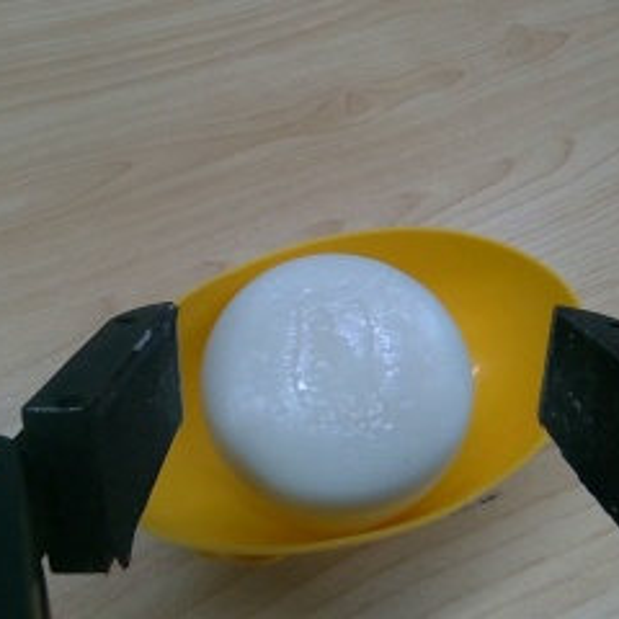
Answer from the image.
**Looking at the white ball, how wide is it in centimeters?**
The white ball: about 6.2 centimetres.

**I'd like the distance from the camera to the small yellow plastic duck-faced bowl. Give it in centimeters.**
Somewhere near 15.9 centimetres.

**Distance of the white ball from the lens in centimeters?**
The depth is 12.6 centimetres.

**Quick check: how far is the white ball at pixel (x=336, y=375) from the small yellow plastic duck-faced bowl at pixel (x=499, y=290) in centimeters?**
~6.1 centimetres

